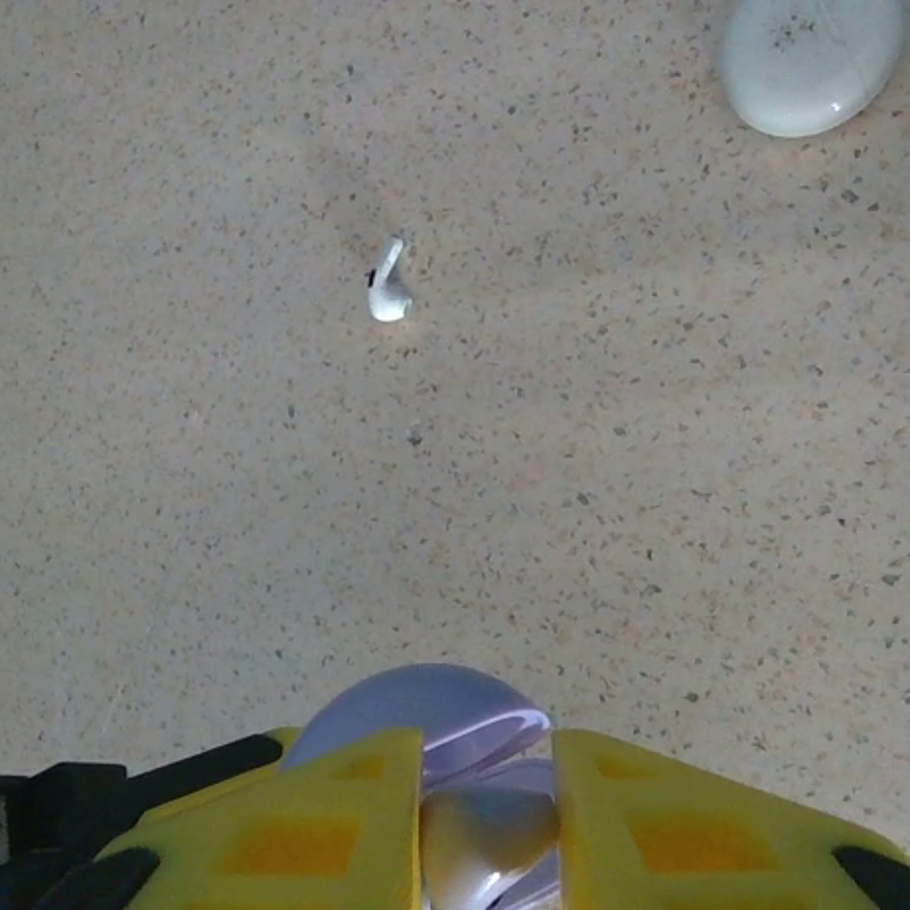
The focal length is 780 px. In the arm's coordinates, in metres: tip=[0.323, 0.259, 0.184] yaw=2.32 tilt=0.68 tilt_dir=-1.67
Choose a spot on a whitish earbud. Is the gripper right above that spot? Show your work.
Whitish earbud: at (482, 834)
Going straight down, the gripper lands at: (490, 768)
Error right in the picture ≈ 0.002 m
Error up in the picture ≈ -0.006 m
Picture right, in the arm's axes = (cos(yaw), sin(yaw)) = (cos(2.32), sin(2.32)) = (-0.681, 0.732)
Picture up, in the arm's axes = (-sin(yaw), cos(yaw)) = (-0.732, -0.681)
Move = error right × picture right + error up × picture up = 0.002 × (-0.681, 0.732) + (-0.006) × (-0.732, -0.681) = (0.003, 0.006) m
Goal = tip + move = (0.323, 0.259) + (0.003, 0.006) = (0.326, 0.265) m
Length of the move = √(0.003² + 0.006²) = 0.007 m
Lined up (within 0.02 m)? 0.007 < 0.02, so yes
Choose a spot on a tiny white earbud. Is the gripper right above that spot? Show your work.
Tiny white earbud: at (389, 297)
Going straight down, the gripper lands at: (490, 768)
Error right in the picture ≈ -0.124 m
Error up in the picture ≈ 0.112 m
Picture right, in the arm's axes = (cos(yaw), sin(yaw)) = (cos(2.32), sin(2.32)) = (-0.681, 0.732)
Picture up, in the arm's axes = (-sin(yaw), cos(yaw)) = (-0.732, -0.681)
Move = error right × picture right + error up × picture up = -0.124 × (-0.681, 0.732) + 0.112 × (-0.732, -0.681) = (0.002, -0.167) m
Goal = tip + move = (0.323, 0.259) + (0.002, -0.167) = (0.325, 0.092) m
Length of the move = √(0.002² + (-0.167)²) = 0.167 m
Lined up (within 0.02 m)? 0.167 ≥ 0.02, so no
